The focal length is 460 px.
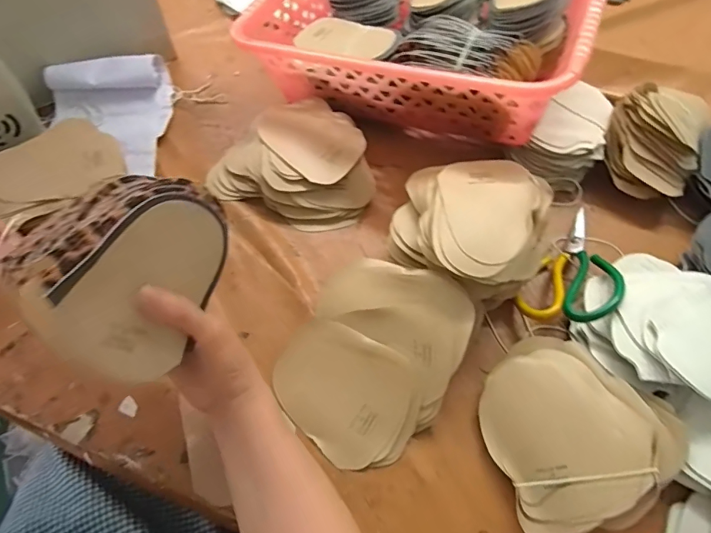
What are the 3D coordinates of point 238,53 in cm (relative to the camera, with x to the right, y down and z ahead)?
(-18.0, -33.2, 72.5)

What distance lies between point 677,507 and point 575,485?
0.372ft

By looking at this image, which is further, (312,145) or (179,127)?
(179,127)

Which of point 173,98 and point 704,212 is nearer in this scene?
point 704,212

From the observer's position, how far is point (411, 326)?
17.17 inches

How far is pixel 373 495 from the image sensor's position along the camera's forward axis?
0.411m

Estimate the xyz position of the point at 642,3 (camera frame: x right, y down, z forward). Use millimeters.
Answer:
(536, -491, 824)

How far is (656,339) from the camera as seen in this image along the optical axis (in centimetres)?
41.3

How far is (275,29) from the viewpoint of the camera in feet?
2.127

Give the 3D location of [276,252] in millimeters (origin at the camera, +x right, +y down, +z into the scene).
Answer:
(-90, -16, 534)

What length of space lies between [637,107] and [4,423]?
1350mm

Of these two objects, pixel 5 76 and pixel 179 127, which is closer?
pixel 5 76

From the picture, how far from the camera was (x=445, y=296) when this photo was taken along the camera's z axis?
442 mm

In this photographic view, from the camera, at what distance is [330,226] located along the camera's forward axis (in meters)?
0.561

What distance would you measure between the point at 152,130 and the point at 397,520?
1.788ft

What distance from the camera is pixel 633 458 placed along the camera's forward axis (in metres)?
0.364

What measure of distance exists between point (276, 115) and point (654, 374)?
0.520 meters

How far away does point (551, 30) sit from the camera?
0.536 meters

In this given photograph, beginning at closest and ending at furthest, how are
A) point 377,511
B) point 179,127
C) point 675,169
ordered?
point 377,511 < point 675,169 < point 179,127

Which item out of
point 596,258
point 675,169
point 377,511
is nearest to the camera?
point 377,511

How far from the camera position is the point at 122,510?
0.490 m

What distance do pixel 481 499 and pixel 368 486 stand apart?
10.2 centimetres

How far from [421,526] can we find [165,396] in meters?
0.269
